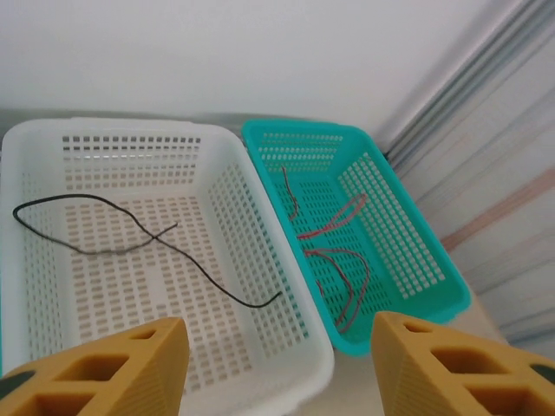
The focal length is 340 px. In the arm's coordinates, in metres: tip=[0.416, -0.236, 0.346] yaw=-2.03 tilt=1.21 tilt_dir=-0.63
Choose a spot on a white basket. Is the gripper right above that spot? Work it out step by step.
White basket: at (131, 126)
Going straight down, the gripper lands: below the picture
Gap right in the picture ≈ -0.100 m
Gap up in the picture ≈ 0.302 m
Picture right, in the arm's axes = (cos(yaw), sin(yaw)) = (cos(-2.03), sin(-2.03)) = (-0.443, -0.896)
Picture up, in the arm's axes = (-sin(yaw), cos(yaw)) = (0.896, -0.443)
Move = gap right × picture right + gap up × picture up = -0.100 × (-0.443, -0.896) + 0.302 × (0.896, -0.443) = (0.315, -0.044) m
Target = tip + move = (0.416, -0.236) + (0.315, -0.044) = (0.731, -0.280) m
Distance to move = √(0.315² + (-0.044)²) = 0.318 m
Lined up (within 0.02 m)? 0.318 ≥ 0.02, so no
